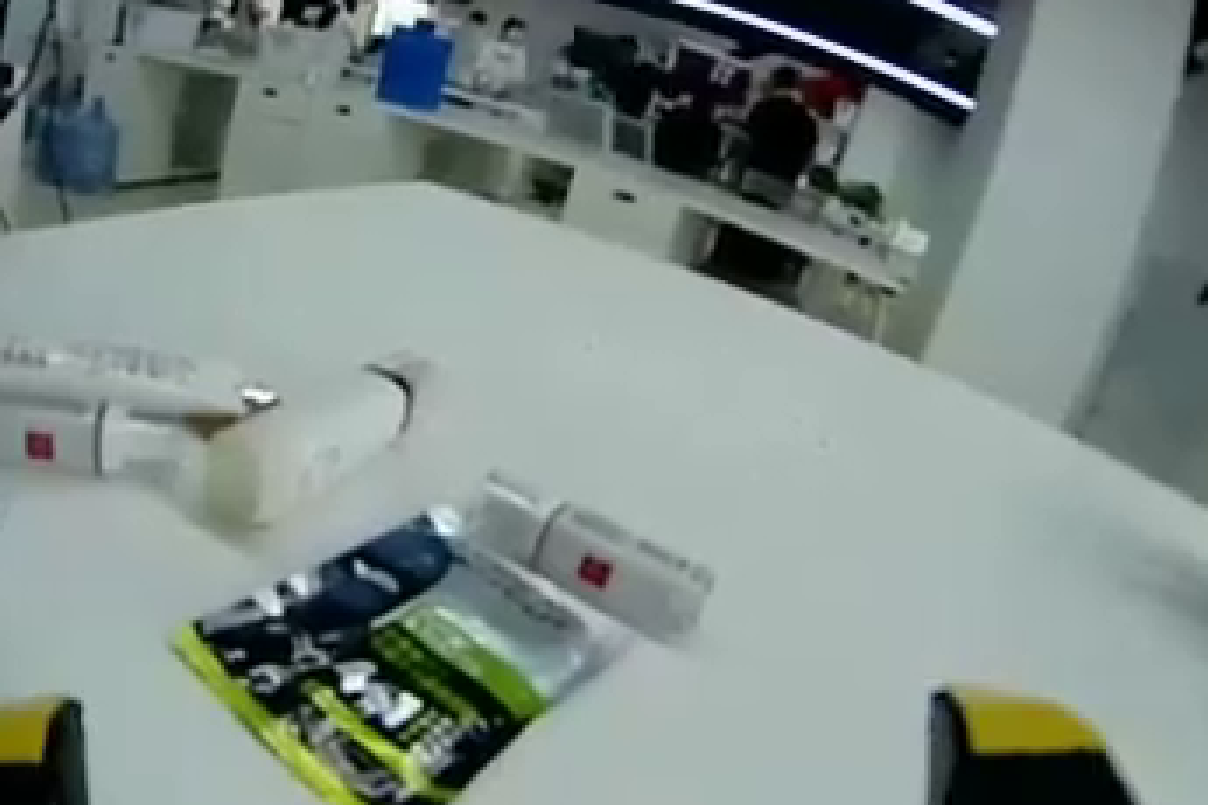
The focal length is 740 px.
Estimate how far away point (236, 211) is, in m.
0.783
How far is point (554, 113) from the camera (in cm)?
358.2
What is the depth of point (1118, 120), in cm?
185.1
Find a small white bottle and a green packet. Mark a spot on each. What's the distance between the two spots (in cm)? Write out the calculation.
Small white bottle: at (274, 460), depth ≈ 31.4 cm
Green packet: at (397, 663), depth ≈ 26.0 cm
Gap in the image plane ≈ 9.4 cm
Depth gap = 31.4 - 26.0 = 5.4 cm
Distance = √(gap in the image plane² + depth gap²) = √(9.4² + 5.4²) = 10.8 cm
